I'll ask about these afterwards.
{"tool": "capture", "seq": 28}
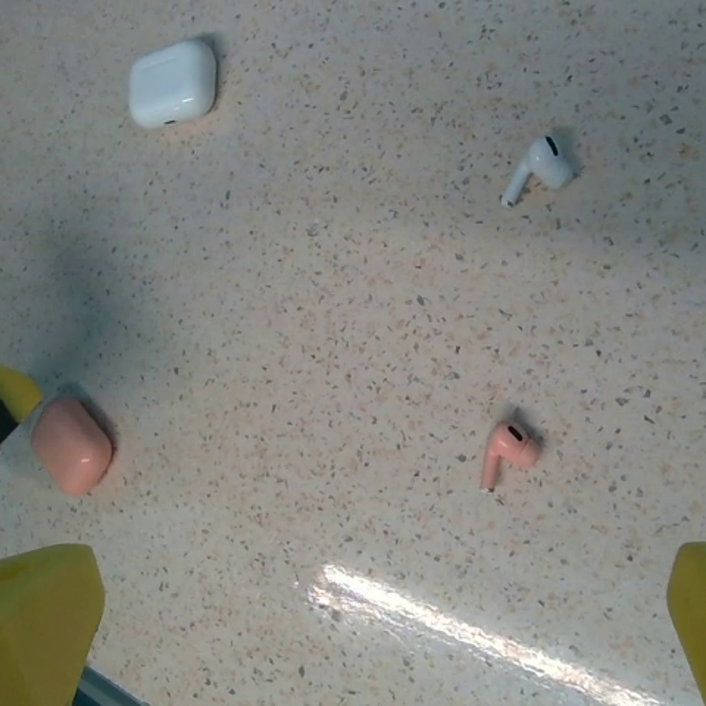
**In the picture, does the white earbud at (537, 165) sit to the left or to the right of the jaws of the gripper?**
right

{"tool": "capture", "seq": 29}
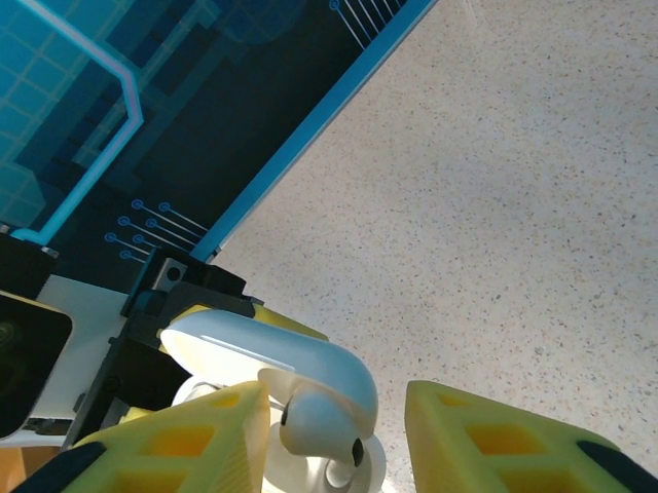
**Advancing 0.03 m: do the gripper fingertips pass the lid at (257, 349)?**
Yes

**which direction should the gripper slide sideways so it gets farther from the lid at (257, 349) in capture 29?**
right

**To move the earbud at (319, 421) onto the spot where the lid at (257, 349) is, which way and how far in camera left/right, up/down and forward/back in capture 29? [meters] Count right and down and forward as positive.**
(-0.016, -0.014, 0.009)

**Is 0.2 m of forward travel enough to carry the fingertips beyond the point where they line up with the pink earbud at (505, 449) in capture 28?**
Yes

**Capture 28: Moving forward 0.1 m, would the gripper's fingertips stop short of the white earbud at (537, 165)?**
Yes

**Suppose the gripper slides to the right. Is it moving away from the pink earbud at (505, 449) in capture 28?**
No

